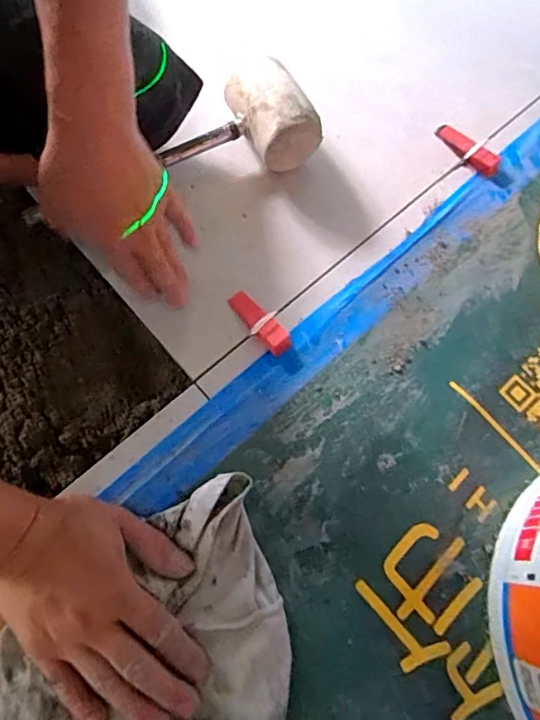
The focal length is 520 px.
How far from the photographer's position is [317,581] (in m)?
0.408

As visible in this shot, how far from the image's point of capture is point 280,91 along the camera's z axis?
18.84 inches

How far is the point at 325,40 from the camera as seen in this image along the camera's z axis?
72.1 centimetres

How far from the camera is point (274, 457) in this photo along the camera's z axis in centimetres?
43.9

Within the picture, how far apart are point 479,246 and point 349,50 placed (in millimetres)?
327

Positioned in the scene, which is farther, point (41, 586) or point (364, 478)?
point (364, 478)

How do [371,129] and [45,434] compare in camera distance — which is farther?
[371,129]

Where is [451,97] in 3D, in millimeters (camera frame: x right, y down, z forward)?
(206, -299, 588)

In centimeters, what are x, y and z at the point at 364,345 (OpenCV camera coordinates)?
(8.3, -1.4, 47.6)

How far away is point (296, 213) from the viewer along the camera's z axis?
0.516 meters

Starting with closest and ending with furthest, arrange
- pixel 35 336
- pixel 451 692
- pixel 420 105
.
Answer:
pixel 451 692 → pixel 35 336 → pixel 420 105

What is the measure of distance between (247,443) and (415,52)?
1.706ft

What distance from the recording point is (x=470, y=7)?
2.159ft

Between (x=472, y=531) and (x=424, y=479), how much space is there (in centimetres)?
5.0

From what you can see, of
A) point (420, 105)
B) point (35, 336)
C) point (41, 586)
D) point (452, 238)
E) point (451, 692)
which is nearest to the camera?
point (41, 586)

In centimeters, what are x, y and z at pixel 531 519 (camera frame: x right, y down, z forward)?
(18.4, 11.2, 39.7)

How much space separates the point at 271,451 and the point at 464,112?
0.427 meters

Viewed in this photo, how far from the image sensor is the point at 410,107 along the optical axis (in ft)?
1.901

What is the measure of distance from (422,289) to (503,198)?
0.147 m

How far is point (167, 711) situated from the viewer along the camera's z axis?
14.21 inches

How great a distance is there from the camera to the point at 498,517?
44.1 cm

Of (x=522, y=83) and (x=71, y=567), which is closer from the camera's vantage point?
(x=71, y=567)

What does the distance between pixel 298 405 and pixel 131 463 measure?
146mm
